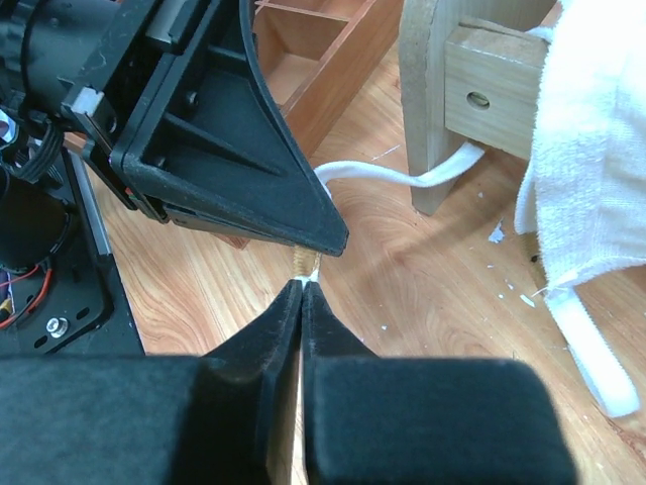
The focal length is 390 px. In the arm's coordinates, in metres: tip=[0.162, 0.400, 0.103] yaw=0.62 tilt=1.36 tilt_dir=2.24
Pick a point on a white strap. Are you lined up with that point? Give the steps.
White strap: at (611, 386)
Where the gripper would land if lowered straight down: (348, 345)
Offset right in the image ≈ 0.112 m
Offset up in the image ≈ -0.032 m
Image right, in the arm's axes = (cos(yaw), sin(yaw)) = (cos(0.62), sin(0.62)) = (0.814, 0.581)
Image up, in the arm's axes = (-sin(yaw), cos(yaw)) = (-0.581, 0.814)
Move = offset right * image right + offset up * image up = 0.112 * (0.814, 0.581) + (-0.032) * (-0.581, 0.814) = (0.110, 0.039) m
New position = tip + move = (0.162, 0.400) + (0.110, 0.039) = (0.272, 0.439) m
Distance to move = sqrt(0.110^2 + 0.039^2) = 0.117 m
Lined up (within 0.02 m)? 0.117 >= 0.02, so no
